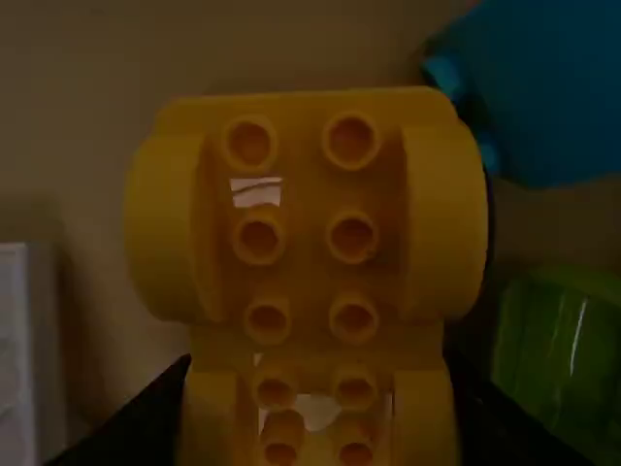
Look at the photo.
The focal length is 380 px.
Up/down to aim the gripper at the yellow wheeled block @ column 307, row 227 (camera frame) = Up
